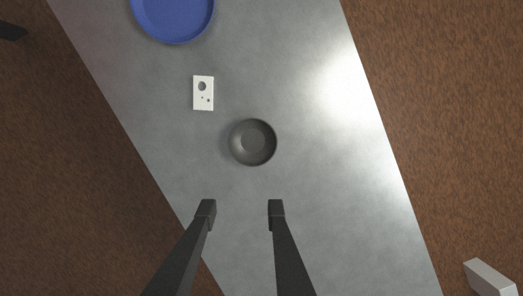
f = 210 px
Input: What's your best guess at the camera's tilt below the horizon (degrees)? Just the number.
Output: 79
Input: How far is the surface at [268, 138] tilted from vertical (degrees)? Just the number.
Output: 58
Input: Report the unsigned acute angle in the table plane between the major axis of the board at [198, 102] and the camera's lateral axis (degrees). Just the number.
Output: 86
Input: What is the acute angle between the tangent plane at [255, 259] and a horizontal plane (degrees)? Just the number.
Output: 0
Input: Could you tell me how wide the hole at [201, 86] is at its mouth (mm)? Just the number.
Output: 22
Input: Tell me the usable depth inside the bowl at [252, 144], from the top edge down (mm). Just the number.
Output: 29
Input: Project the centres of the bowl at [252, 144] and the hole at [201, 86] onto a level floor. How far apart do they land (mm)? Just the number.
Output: 170
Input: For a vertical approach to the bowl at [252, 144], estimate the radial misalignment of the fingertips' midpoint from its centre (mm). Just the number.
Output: 16
